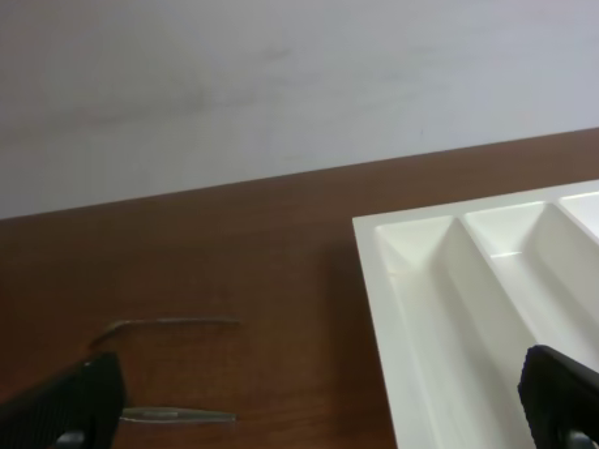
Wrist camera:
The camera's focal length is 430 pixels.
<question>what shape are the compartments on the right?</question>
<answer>They are long, straight-sided rectangular slots.</answer>
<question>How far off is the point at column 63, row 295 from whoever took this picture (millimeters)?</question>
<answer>465 millimeters</answer>
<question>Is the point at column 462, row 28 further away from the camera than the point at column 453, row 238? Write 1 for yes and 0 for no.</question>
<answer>1</answer>
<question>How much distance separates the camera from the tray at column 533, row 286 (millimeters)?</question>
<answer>354 millimeters</answer>
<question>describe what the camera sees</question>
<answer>A white divided tray and two thin metal utensils sit on a dark brown table against a pale wall, with black gripper fingers at the lower left and right edges.</answer>
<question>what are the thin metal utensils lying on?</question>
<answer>the brown table</answer>
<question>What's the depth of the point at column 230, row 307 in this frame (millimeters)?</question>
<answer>399 millimeters</answer>
